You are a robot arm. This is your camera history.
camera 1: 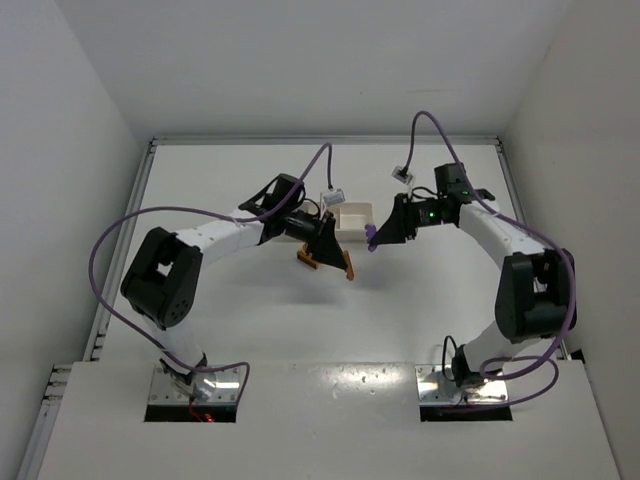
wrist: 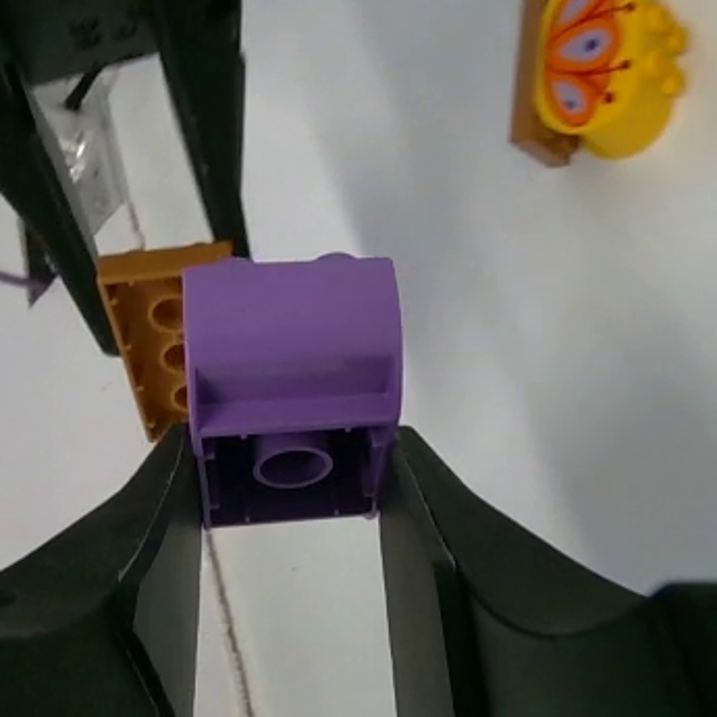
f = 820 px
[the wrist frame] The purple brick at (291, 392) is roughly 3 centimetres across.
